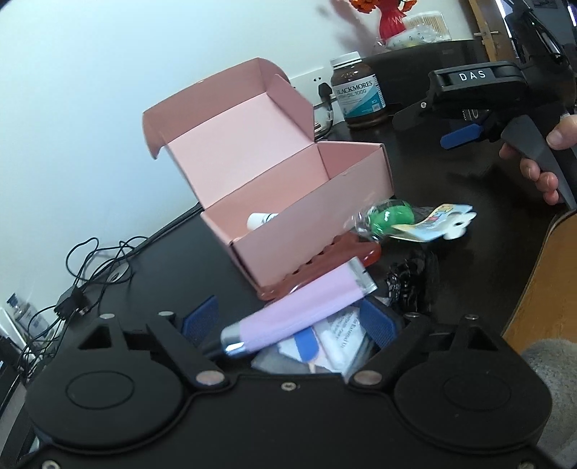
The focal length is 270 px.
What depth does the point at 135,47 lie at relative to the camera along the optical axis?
0.41 meters

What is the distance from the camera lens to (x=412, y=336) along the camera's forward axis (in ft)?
0.25

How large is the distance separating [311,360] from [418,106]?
0.20 meters

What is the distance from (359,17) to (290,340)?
91.3 cm

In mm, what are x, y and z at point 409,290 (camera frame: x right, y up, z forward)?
(75, -34, 155)

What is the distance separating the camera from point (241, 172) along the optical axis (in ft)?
1.04

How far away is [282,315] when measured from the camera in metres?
0.16

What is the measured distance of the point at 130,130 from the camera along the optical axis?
0.47 metres

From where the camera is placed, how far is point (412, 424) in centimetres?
4.0

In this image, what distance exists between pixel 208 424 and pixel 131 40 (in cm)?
67.5

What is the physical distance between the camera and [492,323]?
120 millimetres

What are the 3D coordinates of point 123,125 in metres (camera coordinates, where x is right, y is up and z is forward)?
(-0.348, 0.233, 0.458)

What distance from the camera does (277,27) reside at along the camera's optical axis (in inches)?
21.15

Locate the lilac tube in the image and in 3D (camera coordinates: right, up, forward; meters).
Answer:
[299, 312], at (0.006, -0.045, 0.155)

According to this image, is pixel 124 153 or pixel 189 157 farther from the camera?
pixel 124 153

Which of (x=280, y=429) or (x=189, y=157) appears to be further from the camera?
(x=189, y=157)

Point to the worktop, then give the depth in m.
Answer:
(188, 253), 0.379 m

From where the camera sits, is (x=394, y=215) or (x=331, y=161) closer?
(x=394, y=215)

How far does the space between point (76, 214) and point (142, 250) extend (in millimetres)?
189
